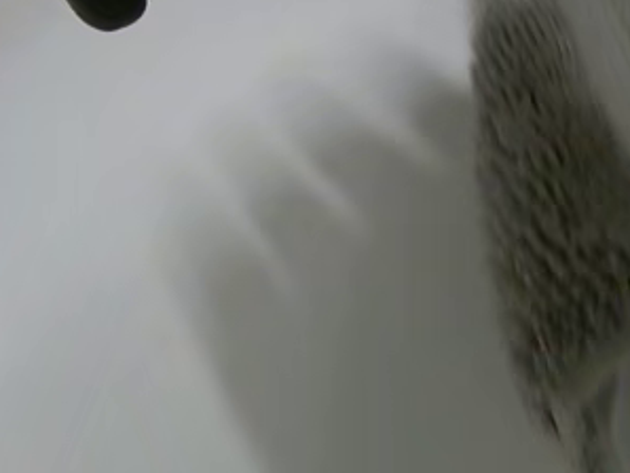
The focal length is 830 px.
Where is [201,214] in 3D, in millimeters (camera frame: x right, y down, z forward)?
(-35, -7, 266)

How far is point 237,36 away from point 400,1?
6.5cm

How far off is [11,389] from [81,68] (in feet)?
0.486

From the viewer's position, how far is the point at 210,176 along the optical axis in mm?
274

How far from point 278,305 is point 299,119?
0.235ft

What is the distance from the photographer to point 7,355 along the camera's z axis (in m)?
0.265

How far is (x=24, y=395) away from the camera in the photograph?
0.829 ft

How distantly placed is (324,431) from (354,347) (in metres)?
0.022

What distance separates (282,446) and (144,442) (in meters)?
0.041

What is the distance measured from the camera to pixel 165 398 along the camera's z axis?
0.228 m

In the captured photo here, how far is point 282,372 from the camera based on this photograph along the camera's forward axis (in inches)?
8.52

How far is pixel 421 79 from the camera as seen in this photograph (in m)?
0.259

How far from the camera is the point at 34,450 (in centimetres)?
23.9

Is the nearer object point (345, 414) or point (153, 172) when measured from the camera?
point (345, 414)

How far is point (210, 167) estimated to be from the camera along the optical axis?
277mm

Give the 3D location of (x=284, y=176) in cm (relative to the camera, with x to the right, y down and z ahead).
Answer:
(-0.9, -1.9, 26.0)

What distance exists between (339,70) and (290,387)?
0.115 meters

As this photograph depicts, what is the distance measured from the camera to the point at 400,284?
8.51 inches

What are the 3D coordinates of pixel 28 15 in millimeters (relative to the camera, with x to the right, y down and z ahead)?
(-140, -109, 416)
